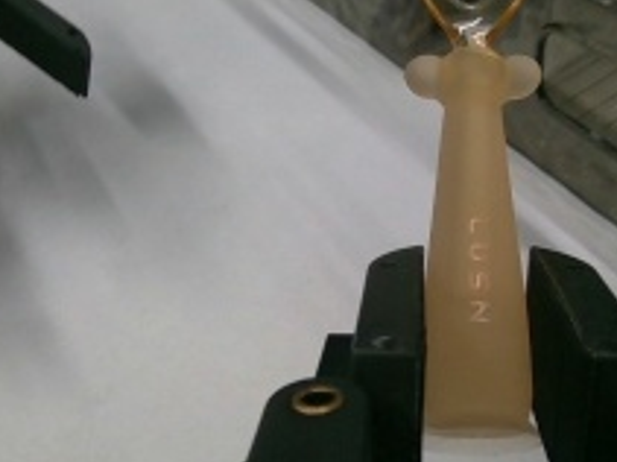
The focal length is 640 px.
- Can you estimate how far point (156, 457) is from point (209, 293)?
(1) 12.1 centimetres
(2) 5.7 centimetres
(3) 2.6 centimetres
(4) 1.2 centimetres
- (2)
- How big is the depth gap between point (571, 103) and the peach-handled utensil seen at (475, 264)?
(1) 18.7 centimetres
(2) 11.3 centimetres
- (2)
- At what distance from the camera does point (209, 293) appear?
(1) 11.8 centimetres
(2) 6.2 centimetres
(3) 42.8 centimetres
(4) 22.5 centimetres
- (4)
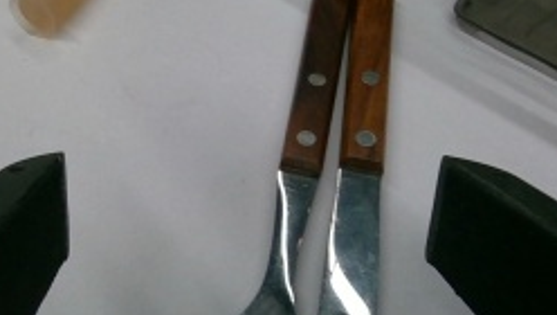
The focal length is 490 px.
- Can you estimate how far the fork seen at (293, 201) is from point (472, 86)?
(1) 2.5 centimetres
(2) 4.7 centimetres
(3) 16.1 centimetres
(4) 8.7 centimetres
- (4)
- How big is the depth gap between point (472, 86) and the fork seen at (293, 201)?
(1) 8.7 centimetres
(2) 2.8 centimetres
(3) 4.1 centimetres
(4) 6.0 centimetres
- (3)
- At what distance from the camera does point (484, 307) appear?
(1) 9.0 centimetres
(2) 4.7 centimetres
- (1)
